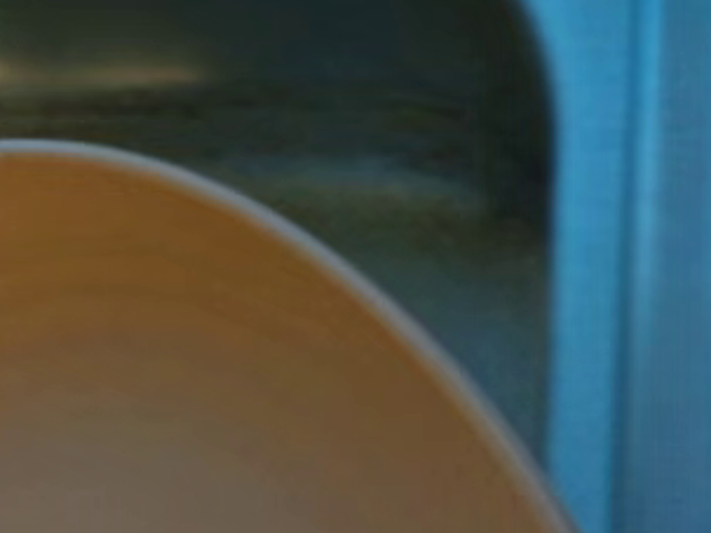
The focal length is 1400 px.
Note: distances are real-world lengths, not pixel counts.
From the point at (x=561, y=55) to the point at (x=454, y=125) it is 19 centimeters.
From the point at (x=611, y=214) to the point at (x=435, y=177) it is 21 centimeters.
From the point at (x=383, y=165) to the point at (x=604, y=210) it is 22 centimeters.
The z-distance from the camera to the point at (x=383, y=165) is 52 centimeters.
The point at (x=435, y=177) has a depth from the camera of 51 centimeters.
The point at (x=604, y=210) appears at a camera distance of 30 centimeters.
